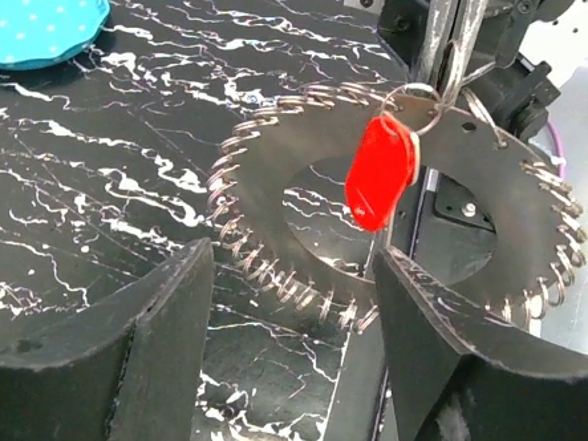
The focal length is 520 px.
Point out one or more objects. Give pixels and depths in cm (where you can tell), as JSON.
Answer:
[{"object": "small red key", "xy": [381, 170], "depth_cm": 14.6}, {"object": "keyring", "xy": [275, 179]}]

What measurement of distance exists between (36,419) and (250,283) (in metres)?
0.427

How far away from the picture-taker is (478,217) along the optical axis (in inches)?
21.19

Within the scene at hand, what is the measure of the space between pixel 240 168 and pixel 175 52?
20.81 inches

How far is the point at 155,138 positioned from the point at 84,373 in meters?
0.517

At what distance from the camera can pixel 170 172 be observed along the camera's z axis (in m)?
0.541

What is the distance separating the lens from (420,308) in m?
0.095

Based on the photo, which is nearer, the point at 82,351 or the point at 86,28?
the point at 82,351

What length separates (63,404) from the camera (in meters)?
0.065

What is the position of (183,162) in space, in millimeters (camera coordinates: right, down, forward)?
(-117, -62, 549)

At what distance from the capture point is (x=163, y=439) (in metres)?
0.105

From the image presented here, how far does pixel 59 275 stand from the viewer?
470mm

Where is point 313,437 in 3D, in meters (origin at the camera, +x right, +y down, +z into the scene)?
(0.016, 0.172, 0.420)

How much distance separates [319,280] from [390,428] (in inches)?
12.38

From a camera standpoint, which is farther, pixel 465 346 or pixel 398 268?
pixel 398 268

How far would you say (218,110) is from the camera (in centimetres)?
59.1

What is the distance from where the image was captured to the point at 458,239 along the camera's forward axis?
52.8 centimetres

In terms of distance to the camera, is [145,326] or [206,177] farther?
[206,177]
